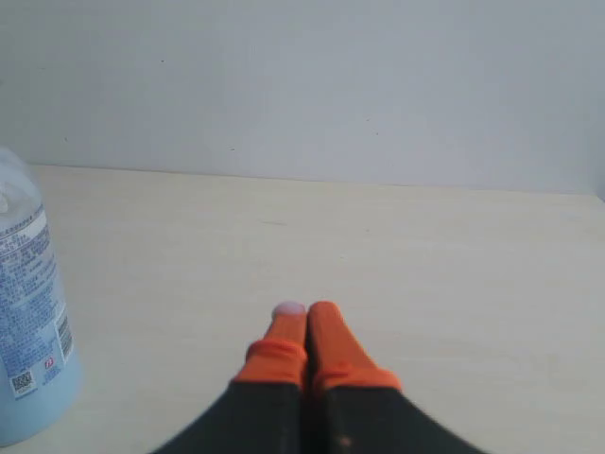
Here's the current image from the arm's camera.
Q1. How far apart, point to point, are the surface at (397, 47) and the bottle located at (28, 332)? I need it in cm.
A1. 50.7

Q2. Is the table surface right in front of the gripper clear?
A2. Yes, the surface just ahead of the gripper is clear.

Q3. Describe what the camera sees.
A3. A gripper with orange-red fingertips is over a pale tabletop, with a light blue labelled container partly in view at the left edge and a plain grey-white wall behind.

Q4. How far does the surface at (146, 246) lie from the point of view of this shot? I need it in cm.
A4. 51.6

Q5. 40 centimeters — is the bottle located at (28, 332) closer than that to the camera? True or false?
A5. True

